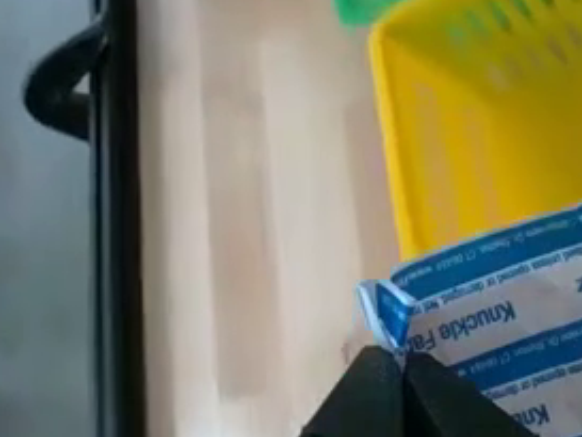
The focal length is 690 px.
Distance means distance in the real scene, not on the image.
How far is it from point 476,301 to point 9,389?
7.625 feet

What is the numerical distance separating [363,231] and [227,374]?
0.093 m

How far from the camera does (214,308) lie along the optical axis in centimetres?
32.2

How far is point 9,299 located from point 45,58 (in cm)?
205.9

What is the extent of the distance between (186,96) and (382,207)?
0.482 ft

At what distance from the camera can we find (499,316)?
105mm

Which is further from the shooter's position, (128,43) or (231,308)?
(128,43)

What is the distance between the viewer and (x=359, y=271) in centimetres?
26.9

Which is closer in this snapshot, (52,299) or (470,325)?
(470,325)

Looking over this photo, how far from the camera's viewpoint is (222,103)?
34.7 centimetres

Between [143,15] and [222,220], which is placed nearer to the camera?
[222,220]

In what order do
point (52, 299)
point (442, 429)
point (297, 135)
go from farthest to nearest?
point (52, 299)
point (297, 135)
point (442, 429)

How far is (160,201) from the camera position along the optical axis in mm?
365

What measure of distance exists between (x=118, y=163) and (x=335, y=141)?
143 mm

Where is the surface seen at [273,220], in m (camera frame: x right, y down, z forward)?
(-0.007, 0.001, 0.307)

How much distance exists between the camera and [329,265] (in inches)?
11.04

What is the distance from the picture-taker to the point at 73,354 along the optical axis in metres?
1.962

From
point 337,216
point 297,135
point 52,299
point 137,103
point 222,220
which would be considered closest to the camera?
point 337,216

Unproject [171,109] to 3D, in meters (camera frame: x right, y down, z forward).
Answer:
(-0.062, -0.057, 0.375)

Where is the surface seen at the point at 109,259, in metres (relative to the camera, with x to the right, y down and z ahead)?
(-0.092, 0.021, 0.362)

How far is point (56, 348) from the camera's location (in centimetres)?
203.2

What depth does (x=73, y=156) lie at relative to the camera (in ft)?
7.084

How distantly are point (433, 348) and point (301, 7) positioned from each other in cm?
24.6
